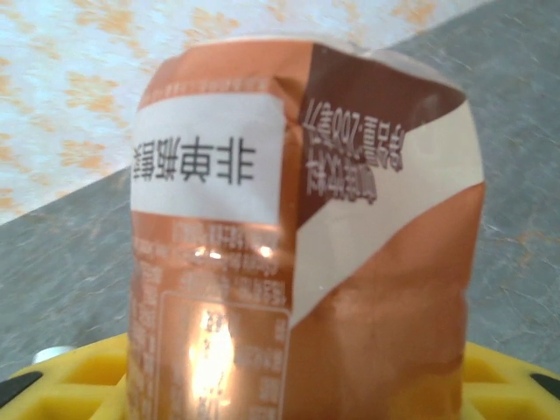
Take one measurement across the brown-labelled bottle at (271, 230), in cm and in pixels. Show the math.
Actual span ≈ 6.0 cm
Edge pixels: (133, 227), (476, 235)
Span in the image = √((476 - 133)² + (235 - 227)²) = 343 px
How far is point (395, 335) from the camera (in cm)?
5.1
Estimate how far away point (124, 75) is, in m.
0.355
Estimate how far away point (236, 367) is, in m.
0.047
